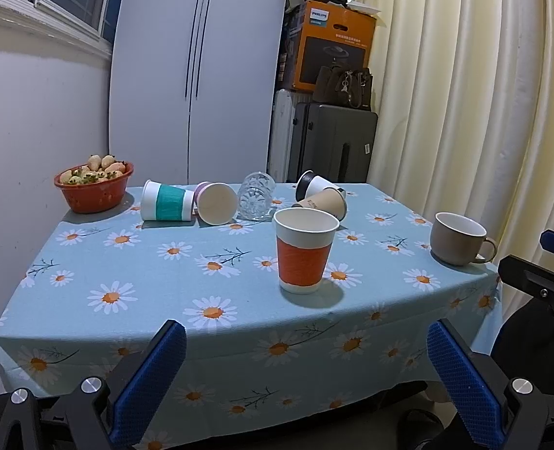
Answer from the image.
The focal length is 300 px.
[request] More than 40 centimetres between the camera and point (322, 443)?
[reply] yep
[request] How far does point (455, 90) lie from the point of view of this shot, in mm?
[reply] 961 millimetres
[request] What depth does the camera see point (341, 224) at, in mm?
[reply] 588 millimetres
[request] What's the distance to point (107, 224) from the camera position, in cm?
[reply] 49.9 centimetres
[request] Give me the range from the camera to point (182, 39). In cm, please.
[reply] 144.5 centimetres
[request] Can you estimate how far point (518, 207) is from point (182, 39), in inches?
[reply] 72.0 inches
